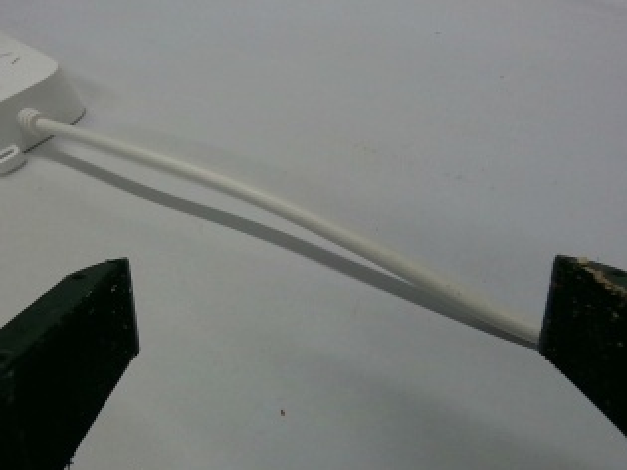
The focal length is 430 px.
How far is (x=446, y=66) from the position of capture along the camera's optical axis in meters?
0.26

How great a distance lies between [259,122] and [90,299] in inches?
7.03

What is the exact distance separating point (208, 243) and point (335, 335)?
6.8 centimetres

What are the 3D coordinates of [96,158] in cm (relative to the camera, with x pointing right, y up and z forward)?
(-11.6, 4.1, 22.6)

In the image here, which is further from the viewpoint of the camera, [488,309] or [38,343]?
[488,309]

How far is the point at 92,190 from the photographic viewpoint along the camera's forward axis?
0.689 feet

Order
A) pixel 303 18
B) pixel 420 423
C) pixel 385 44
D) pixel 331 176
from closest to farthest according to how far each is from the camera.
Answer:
pixel 420 423 → pixel 331 176 → pixel 385 44 → pixel 303 18

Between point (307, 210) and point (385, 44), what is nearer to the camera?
point (307, 210)

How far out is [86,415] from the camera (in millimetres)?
70

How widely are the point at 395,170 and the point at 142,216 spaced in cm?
11.9

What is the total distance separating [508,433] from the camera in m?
0.13

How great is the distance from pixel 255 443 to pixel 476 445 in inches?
2.53

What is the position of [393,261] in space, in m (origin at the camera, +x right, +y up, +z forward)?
(0.030, -0.010, 0.165)

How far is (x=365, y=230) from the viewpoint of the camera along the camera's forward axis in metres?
0.18

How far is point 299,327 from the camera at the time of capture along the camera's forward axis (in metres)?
0.15

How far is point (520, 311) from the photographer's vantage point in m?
0.15

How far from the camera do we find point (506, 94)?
0.766 ft
